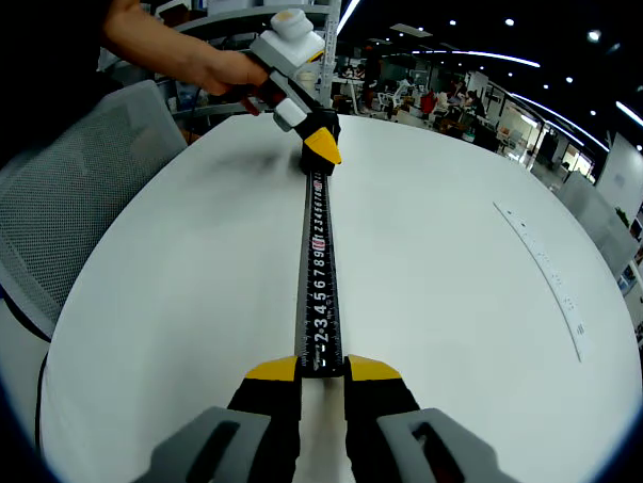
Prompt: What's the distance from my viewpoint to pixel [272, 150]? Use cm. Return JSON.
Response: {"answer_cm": 35.5}

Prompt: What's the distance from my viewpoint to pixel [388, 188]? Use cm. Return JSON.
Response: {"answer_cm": 28.7}

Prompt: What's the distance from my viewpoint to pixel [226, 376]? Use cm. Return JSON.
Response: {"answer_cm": 11.1}

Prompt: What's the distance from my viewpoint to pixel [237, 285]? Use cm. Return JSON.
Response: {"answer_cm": 16.1}

